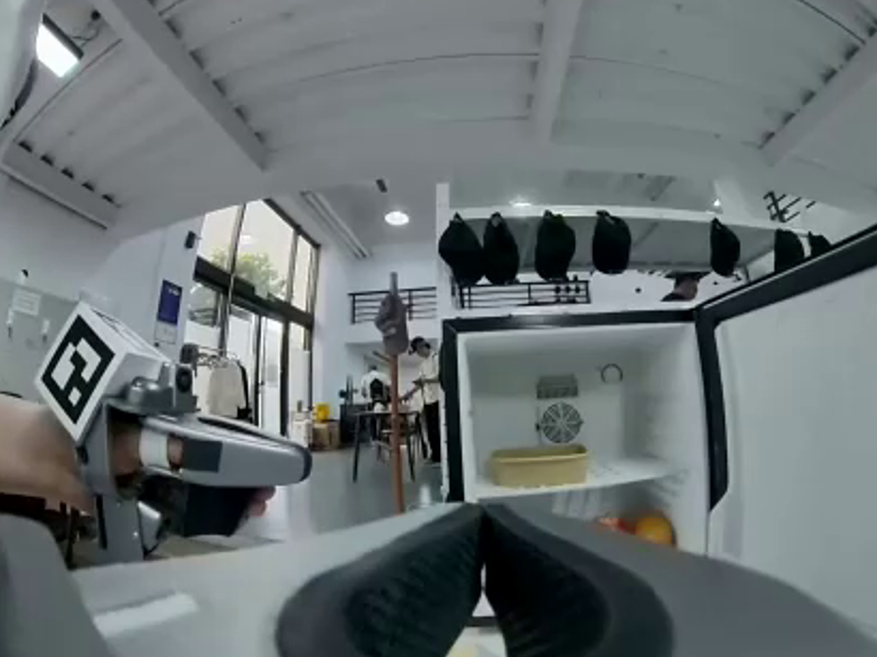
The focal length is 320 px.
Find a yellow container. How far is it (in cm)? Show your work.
Location: (537, 467)
Endpoints: (490, 466), (587, 466)
Span in the image = 587 - 490 = 97 px
Actual span ~ 15.5 cm
Distance from the camera = focal length * actual span / span in the image = 320 * 15.5 / 97 = 51.1 cm
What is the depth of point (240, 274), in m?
4.12
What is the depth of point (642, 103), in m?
1.80
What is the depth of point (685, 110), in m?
1.81
